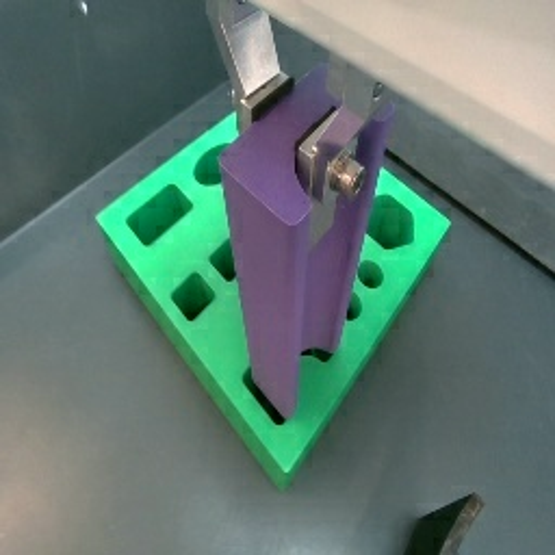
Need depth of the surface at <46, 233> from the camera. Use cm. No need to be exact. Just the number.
35

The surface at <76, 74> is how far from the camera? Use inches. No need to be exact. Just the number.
13

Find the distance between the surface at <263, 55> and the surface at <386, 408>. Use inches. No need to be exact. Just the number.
9

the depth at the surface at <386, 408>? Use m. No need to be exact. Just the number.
0.28

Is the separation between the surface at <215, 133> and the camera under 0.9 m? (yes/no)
yes

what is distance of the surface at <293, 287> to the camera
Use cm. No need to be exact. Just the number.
13

